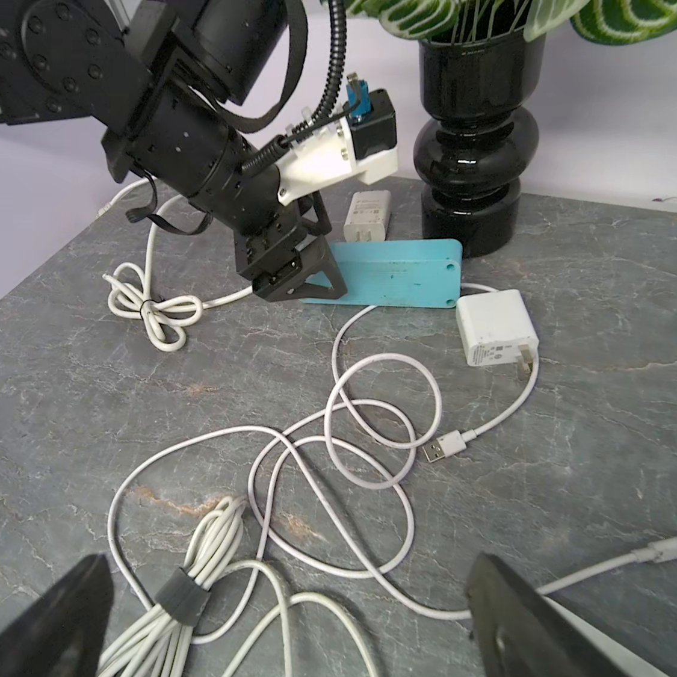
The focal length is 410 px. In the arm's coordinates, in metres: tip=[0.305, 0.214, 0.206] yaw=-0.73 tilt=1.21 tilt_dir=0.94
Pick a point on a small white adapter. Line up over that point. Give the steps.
Small white adapter: at (497, 332)
Going straight down, the gripper lands at: (369, 674)
Offset right in the picture ≈ 0.125 m
Offset up in the picture ≈ 0.191 m
Picture right, in the arm's axes = (cos(yaw), sin(yaw)) = (cos(-0.73), sin(-0.73)) = (0.745, -0.667)
Picture up, in the arm's axes = (-sin(yaw), cos(yaw)) = (0.667, 0.745)
Move = offset right × picture right + offset up × picture up = 0.125 × (0.745, -0.667) + 0.191 × (0.667, 0.745) = (0.221, 0.059) m
Target = tip + move = (0.305, 0.214) + (0.221, 0.059) = (0.526, 0.273) m
Distance to move = √(0.221² + 0.059²) = 0.229 m
Lined up already (within 0.02 m)? 0.229 ≥ 0.02, so no
